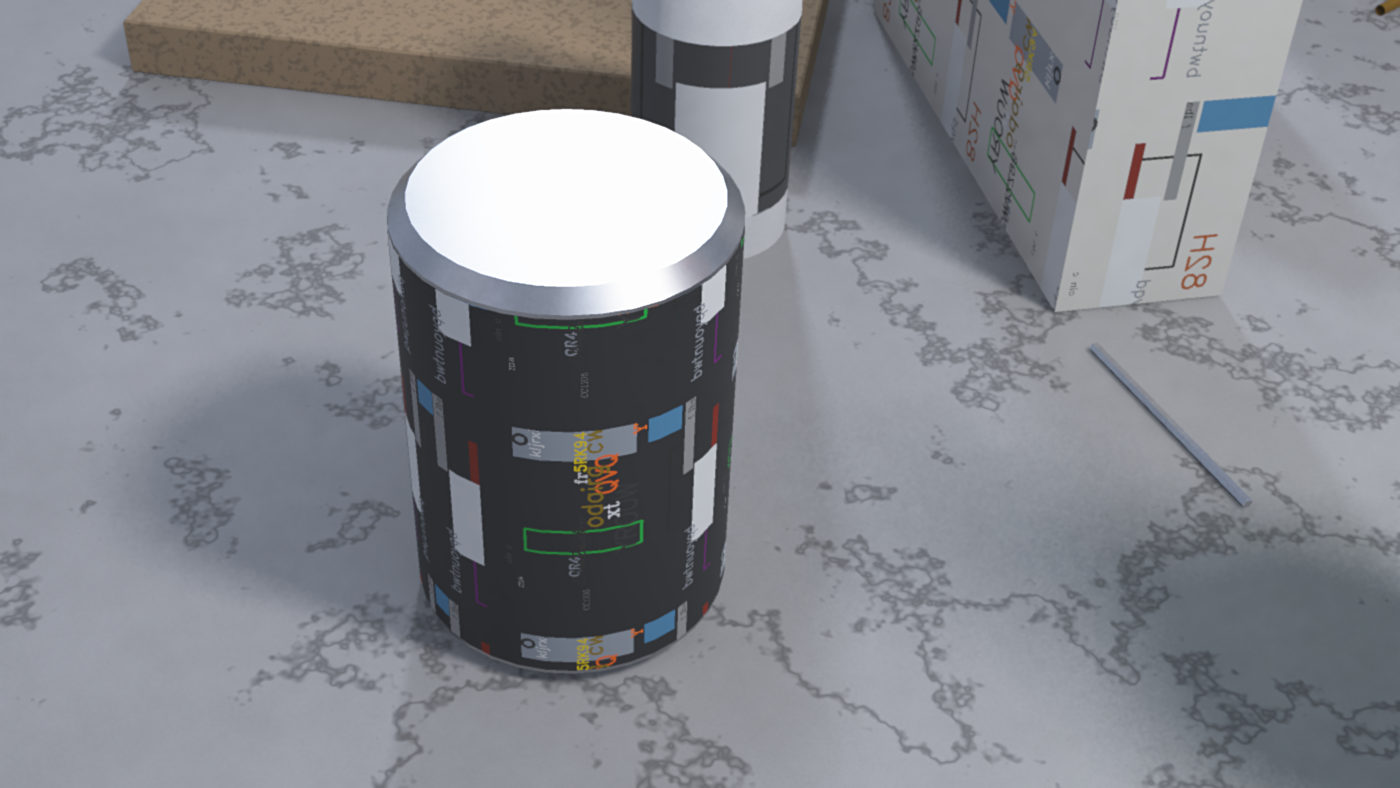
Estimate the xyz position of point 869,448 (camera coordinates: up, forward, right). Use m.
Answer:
(-0.015, 0.471, 0.045)

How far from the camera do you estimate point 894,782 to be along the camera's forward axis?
385mm

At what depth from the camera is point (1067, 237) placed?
0.505 metres

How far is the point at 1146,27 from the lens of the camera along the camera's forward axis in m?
0.463

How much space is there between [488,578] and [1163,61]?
230 mm

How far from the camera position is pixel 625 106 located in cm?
58.8

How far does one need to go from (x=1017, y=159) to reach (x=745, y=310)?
98mm

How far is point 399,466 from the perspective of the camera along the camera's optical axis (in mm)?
459

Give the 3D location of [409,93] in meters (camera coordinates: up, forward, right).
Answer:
(0.102, 0.598, -0.099)

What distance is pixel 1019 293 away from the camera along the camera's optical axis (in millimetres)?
528

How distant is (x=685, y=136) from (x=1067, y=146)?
10.9 cm

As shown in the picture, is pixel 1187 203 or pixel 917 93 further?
pixel 917 93

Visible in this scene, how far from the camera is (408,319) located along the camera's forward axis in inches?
14.10

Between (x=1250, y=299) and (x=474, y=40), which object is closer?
(x=1250, y=299)

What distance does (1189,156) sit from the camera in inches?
19.43

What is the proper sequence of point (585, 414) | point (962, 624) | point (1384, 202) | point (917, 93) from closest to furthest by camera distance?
1. point (585, 414)
2. point (962, 624)
3. point (1384, 202)
4. point (917, 93)

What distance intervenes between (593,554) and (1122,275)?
0.701 feet
